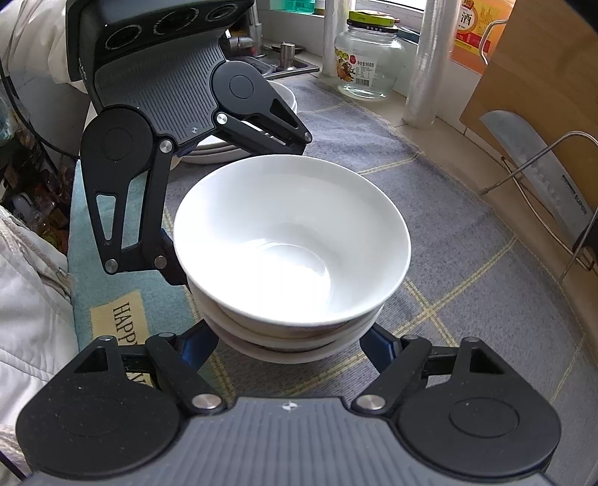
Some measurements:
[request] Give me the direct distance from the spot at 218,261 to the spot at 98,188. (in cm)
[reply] 8.0 cm
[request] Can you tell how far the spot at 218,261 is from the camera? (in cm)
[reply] The spot at 218,261 sits about 12.8 cm away.
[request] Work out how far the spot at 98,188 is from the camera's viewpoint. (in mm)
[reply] Roughly 121 mm.
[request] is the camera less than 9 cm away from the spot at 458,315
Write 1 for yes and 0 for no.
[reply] 0
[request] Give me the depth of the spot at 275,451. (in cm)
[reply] Maybe 4.3 cm.
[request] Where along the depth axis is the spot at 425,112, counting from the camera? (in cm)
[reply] I'd say 33.0 cm.
